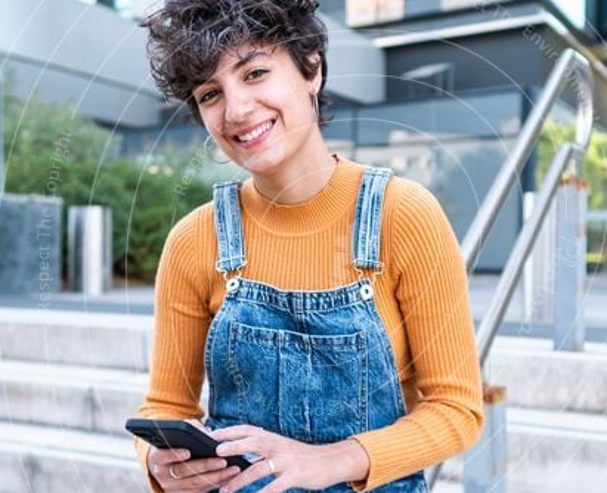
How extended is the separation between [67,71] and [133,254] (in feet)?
7.35

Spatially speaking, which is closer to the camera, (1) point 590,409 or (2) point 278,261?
(2) point 278,261

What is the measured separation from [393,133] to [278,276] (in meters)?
1.64

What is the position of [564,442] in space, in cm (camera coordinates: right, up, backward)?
(50, -37, -150)

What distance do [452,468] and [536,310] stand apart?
0.95 meters

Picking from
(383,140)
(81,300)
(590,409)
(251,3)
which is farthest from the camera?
(81,300)

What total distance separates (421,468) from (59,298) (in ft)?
9.41

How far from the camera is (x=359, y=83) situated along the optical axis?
9.79ft

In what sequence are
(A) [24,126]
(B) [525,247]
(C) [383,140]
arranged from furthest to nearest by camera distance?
1. (A) [24,126]
2. (C) [383,140]
3. (B) [525,247]

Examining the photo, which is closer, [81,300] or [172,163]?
[81,300]

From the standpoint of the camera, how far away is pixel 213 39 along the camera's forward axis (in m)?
0.73

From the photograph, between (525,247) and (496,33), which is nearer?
(525,247)

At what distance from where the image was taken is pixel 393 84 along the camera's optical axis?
265 centimetres

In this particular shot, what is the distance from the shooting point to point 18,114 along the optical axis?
4144mm

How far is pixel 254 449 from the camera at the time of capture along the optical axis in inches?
26.9

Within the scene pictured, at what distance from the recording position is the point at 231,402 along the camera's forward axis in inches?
31.2

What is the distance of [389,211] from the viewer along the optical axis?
77 cm

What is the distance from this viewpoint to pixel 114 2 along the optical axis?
2.43 meters

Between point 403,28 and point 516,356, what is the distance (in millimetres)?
759

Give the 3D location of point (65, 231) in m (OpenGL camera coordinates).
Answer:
(-1.20, 0.07, -4.20)

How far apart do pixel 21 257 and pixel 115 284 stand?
670mm

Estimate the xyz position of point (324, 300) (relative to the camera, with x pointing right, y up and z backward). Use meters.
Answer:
(0.02, -0.05, -0.77)

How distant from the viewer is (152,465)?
2.45 ft
